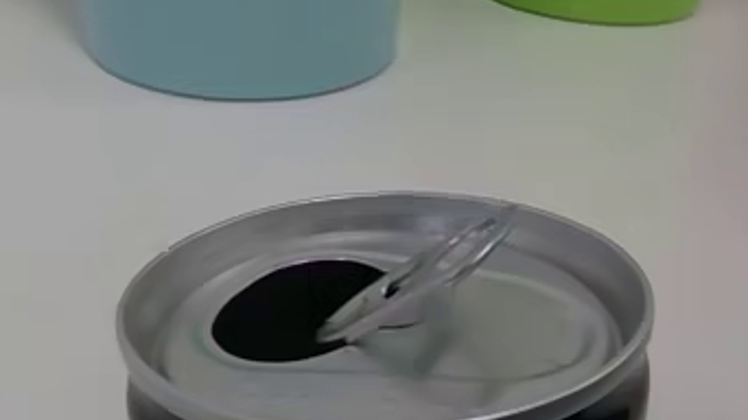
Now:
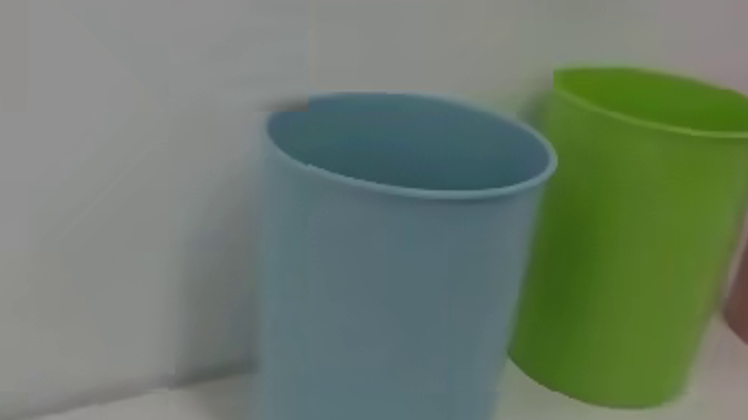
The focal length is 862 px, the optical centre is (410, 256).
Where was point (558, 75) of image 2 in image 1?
out of view
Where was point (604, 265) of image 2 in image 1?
out of view
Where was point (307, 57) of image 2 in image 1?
out of view
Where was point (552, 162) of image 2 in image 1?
out of view
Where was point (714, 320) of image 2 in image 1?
out of view
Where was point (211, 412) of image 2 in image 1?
[55, 1]
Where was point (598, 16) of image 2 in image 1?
out of view
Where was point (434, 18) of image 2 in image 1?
out of view
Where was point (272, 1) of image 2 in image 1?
out of view
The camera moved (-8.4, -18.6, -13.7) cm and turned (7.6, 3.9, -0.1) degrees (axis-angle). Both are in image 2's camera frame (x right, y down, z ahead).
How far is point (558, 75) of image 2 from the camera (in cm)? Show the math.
Same point in image 1: out of view, so can't triangulate
Depth ≈ 65.3 cm
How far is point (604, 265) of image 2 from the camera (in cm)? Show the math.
Same point in image 1: out of view, so can't triangulate
Depth ≈ 60.8 cm
